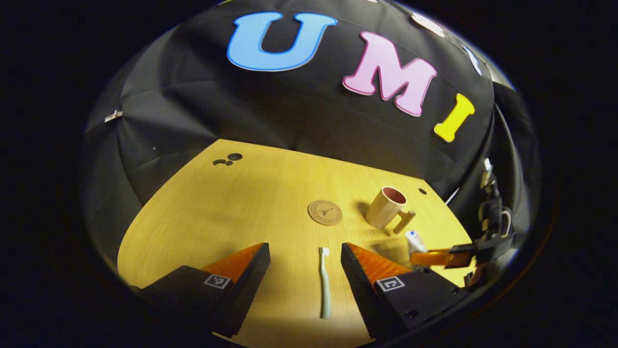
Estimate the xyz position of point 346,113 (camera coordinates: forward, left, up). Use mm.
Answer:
(493, -132, 258)

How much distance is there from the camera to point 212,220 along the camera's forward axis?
26.5 cm

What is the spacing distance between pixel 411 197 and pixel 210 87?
923 mm

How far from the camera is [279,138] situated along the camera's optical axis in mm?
593

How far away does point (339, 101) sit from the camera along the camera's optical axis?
0.458m

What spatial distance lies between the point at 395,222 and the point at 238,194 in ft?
1.465

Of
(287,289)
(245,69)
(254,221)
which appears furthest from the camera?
(245,69)

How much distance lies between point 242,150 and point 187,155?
11.09 inches

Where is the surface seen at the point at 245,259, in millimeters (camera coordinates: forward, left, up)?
(102, 52, -76)

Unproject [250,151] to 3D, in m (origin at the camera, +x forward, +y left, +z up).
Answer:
(0.558, 0.226, 0.114)

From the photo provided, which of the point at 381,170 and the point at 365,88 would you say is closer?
the point at 365,88

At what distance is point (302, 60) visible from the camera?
33.6 centimetres

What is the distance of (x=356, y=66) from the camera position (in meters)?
0.352

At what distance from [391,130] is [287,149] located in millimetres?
439

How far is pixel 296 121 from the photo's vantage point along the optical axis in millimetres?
527

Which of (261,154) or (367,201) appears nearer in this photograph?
(367,201)

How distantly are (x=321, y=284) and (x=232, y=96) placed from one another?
640 millimetres

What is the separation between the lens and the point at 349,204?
1.412 feet

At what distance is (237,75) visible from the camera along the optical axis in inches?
14.12

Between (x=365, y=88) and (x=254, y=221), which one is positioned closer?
(x=254, y=221)

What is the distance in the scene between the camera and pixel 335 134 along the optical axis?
0.569m

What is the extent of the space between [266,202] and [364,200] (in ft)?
0.966

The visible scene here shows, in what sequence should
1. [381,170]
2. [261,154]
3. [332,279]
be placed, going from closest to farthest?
[332,279] → [261,154] → [381,170]
